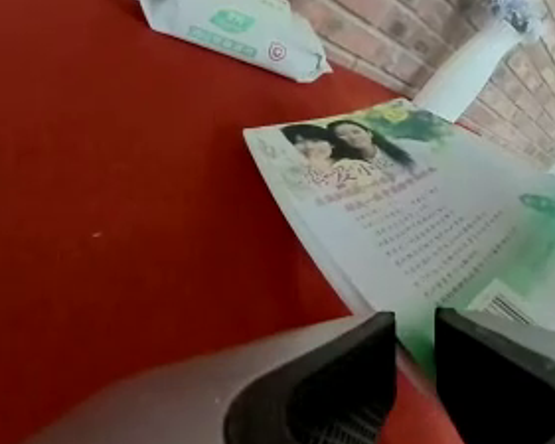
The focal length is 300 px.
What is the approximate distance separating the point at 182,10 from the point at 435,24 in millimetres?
433

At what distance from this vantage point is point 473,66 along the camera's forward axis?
1.257ft

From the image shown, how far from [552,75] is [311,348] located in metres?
1.013

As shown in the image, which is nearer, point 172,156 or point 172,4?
point 172,156

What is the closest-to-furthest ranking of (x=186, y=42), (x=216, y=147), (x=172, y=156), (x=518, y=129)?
(x=172, y=156) → (x=216, y=147) → (x=186, y=42) → (x=518, y=129)

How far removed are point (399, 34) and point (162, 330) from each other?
1.739 feet

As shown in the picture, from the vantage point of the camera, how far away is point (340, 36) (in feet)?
1.370

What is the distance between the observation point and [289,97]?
11.33 inches

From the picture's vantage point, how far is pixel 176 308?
129 mm

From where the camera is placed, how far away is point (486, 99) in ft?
1.935

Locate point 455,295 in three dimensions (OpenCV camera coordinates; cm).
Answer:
(7.2, 3.4, 11.1)

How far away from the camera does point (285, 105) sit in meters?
0.275

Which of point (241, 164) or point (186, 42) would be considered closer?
point (241, 164)

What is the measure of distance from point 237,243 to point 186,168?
0.176 ft

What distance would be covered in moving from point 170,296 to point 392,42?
1.677ft

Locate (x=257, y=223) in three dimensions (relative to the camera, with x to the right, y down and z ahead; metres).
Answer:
(-0.011, 0.001, 0.173)

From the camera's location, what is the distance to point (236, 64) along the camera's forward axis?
28.3 centimetres

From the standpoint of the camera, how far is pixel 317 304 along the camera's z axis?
5.99 inches

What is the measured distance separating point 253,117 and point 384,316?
19.1 cm

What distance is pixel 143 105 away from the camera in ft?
0.634

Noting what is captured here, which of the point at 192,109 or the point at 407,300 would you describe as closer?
the point at 407,300

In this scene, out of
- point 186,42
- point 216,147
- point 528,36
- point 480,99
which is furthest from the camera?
point 480,99

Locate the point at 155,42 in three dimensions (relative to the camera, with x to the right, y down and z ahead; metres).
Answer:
(-0.116, -0.145, 0.244)
